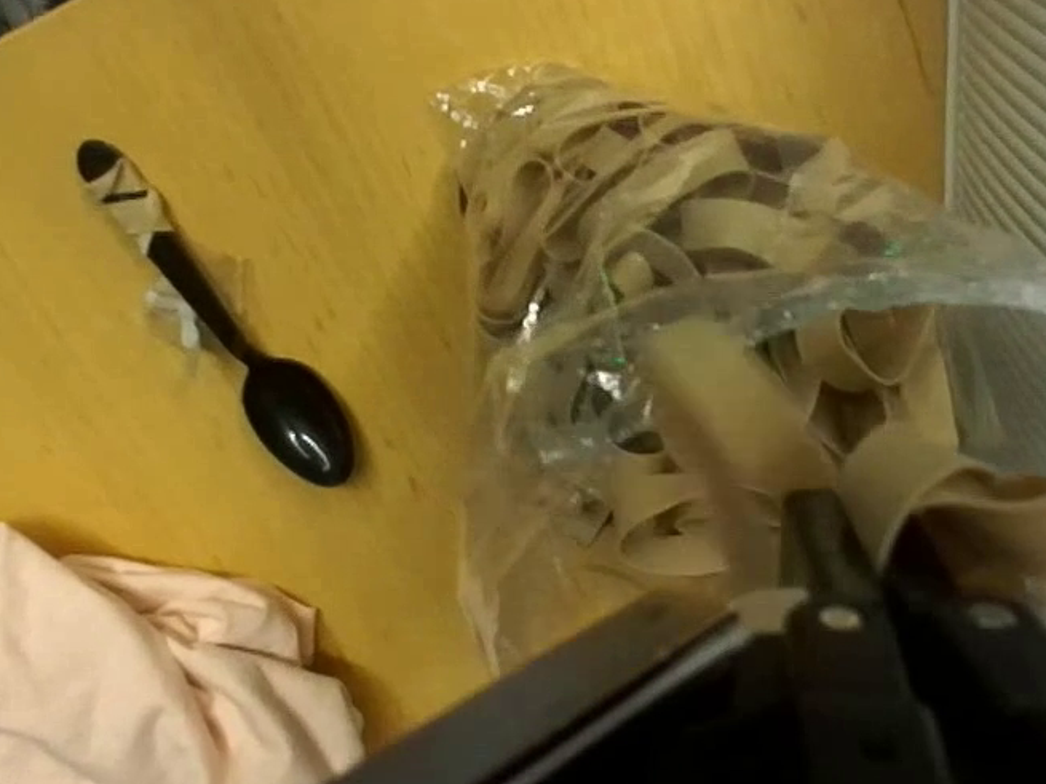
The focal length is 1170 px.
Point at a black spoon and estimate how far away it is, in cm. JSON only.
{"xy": [202, 299], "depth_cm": 44.3}
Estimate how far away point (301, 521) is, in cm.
50.5
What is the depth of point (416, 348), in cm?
46.1
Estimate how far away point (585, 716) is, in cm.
10.7
